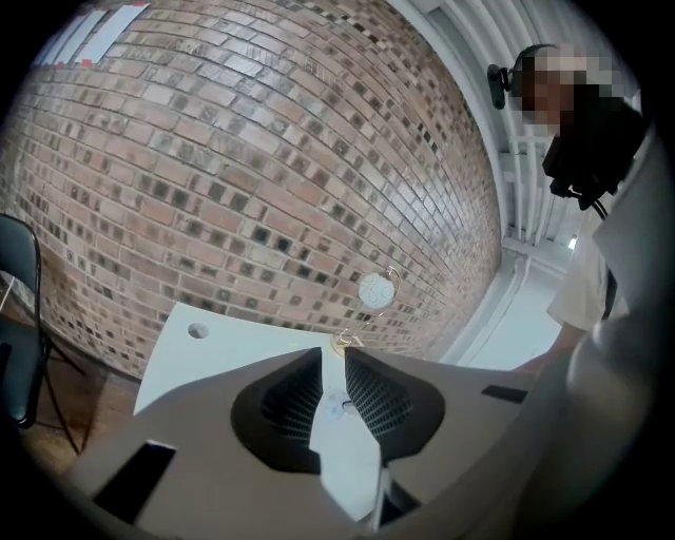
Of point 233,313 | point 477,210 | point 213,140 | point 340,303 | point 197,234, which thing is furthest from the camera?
point 477,210

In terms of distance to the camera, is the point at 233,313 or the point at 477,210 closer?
the point at 233,313

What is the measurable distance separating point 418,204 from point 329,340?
29.53 inches

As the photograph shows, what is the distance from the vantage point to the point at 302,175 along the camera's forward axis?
43.6cm

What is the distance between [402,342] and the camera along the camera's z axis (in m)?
1.20

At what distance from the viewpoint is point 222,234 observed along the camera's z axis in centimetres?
40.7

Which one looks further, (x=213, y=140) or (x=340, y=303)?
(x=340, y=303)

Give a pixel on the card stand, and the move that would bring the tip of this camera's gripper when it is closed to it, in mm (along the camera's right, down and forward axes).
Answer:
(340, 344), offset (18, 281, 528)

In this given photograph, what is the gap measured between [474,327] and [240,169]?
369.9 centimetres

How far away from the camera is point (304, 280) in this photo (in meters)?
0.58

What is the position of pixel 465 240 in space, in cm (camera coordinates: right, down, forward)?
(103.6, -19.9, 103.7)

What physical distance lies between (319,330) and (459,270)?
127.3cm

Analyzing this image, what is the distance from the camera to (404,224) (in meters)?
0.68

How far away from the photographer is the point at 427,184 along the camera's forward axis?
65.2cm

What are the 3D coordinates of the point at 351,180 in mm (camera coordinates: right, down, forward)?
(61, -292, 504)

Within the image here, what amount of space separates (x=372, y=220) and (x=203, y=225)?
578mm

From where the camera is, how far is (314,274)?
0.59 meters

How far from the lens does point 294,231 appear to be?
49.7 centimetres
